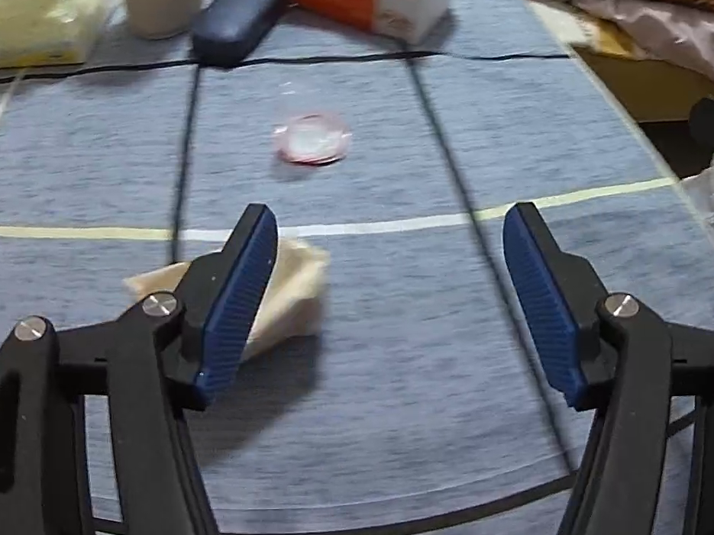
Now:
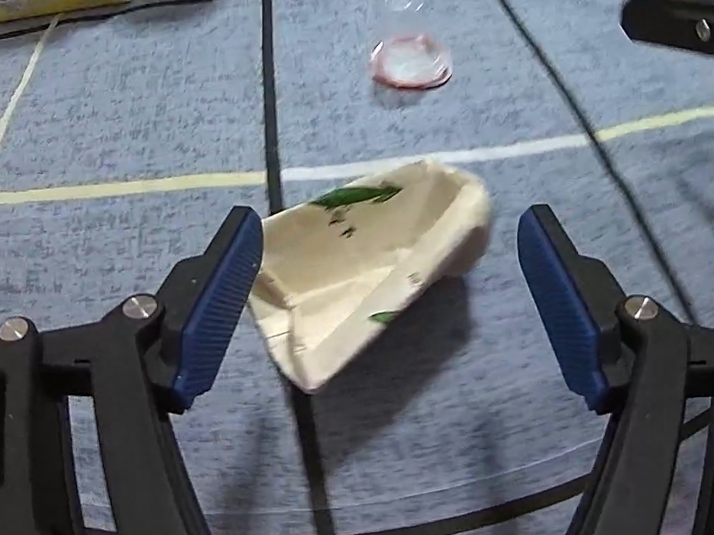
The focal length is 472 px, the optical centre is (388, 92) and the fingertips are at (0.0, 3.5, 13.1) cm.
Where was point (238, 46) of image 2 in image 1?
[167, 114]
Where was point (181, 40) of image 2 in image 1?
[121, 105]
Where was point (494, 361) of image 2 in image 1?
[333, 411]
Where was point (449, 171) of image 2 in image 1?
[300, 247]
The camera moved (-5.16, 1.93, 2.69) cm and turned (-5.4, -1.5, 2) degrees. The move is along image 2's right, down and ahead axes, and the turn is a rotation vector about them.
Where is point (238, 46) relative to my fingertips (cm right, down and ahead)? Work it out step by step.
Match in image 1: (167, 114)
Lens distortion: too large to triangulate
Estimated depth ≈ 26.5 cm
Right of the camera ≈ -8.8 cm
Down from the camera ≈ -2.7 cm
From the fingertips = (right, down, depth) - fingertips = (-8.8, -2.7, 26.5) - (0.0, 3.5, 13.1) = (-8.8, -6.2, 13.4) cm
Is that point where the fingertips would close? no
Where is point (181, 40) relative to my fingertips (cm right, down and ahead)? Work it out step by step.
Match in image 1: (121, 105)
Lens distortion: too large to triangulate
Estimated depth ≈ 26.7 cm
Right of the camera ≈ -12.7 cm
Down from the camera ≈ -3.2 cm
From the fingertips = (right, down, depth) - fingertips = (-12.7, -3.2, 26.7) - (0.0, 3.5, 13.1) = (-12.7, -6.7, 13.6) cm
Is that point where the fingertips would close? no
